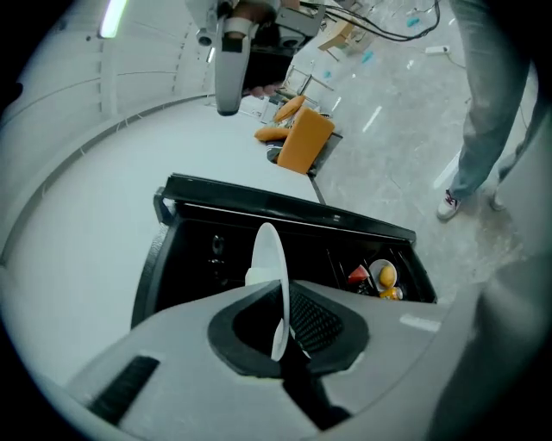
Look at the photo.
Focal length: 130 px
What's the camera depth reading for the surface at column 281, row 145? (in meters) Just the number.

1.58

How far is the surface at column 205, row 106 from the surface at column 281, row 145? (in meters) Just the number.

2.43

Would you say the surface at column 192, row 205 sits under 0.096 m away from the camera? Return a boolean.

false

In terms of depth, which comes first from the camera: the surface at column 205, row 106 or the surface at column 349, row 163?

surface at column 349, row 163

